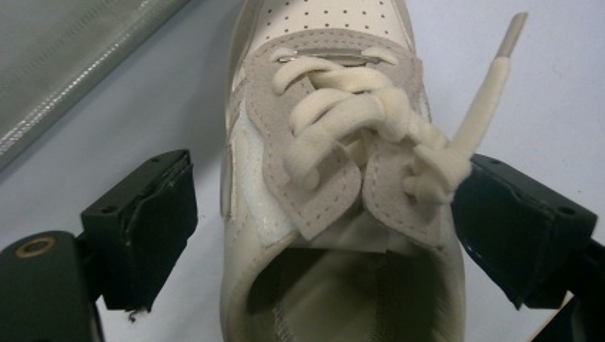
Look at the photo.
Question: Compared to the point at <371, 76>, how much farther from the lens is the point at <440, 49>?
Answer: 7.1 cm

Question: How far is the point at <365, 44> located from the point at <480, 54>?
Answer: 9.1 cm

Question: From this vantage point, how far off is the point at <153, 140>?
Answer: 13.9 cm

